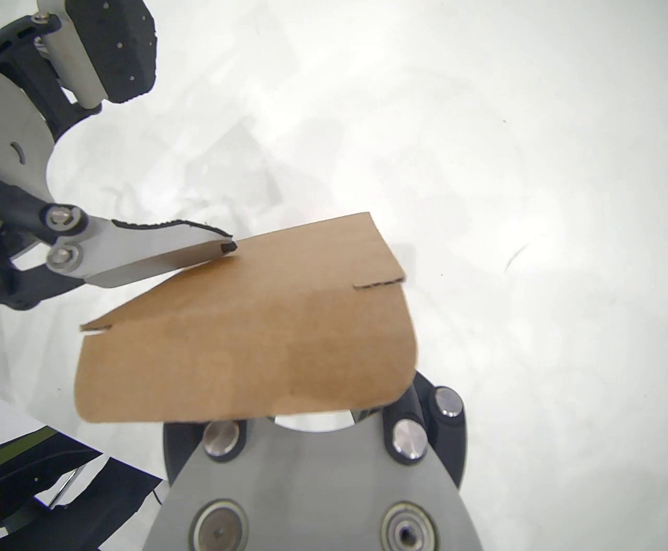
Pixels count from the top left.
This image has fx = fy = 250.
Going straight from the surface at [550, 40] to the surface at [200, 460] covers 31 cm.
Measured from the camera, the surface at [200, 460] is 5 cm away.
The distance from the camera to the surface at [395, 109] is 19 cm.
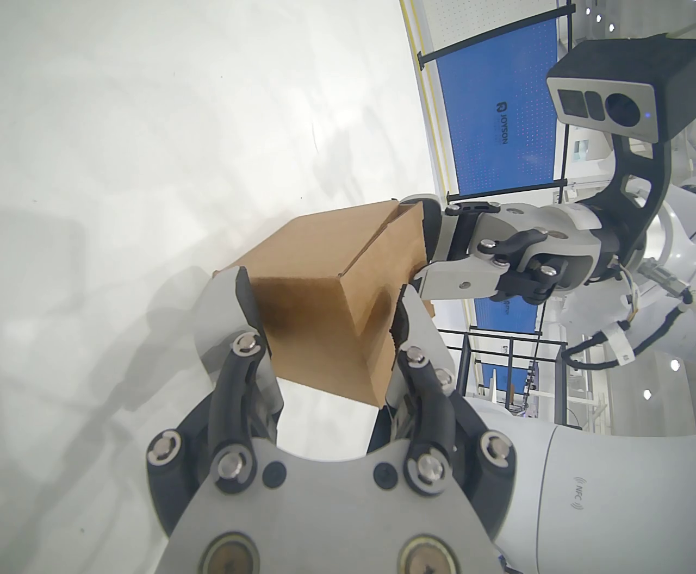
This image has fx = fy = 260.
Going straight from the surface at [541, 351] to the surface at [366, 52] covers 397 cm.
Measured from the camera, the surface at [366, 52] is 27 cm away.
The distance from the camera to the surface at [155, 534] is 12 cm.
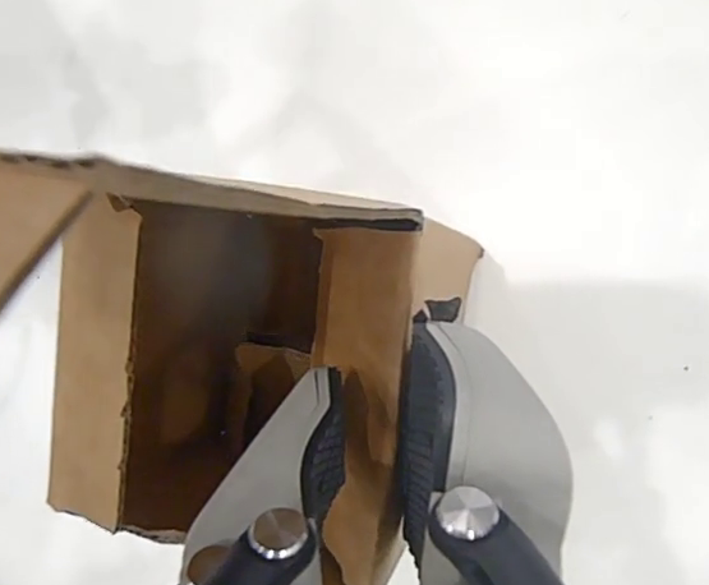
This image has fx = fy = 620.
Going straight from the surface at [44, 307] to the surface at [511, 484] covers 22 cm.
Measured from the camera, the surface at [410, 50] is 20 cm away.
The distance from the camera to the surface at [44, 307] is 25 cm.
